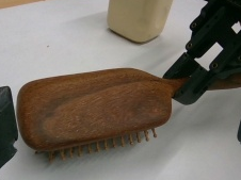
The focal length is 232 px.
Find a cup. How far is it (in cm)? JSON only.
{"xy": [141, 5], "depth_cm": 33.2}
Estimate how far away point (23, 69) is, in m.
0.28
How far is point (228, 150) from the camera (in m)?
0.24
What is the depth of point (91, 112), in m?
0.18
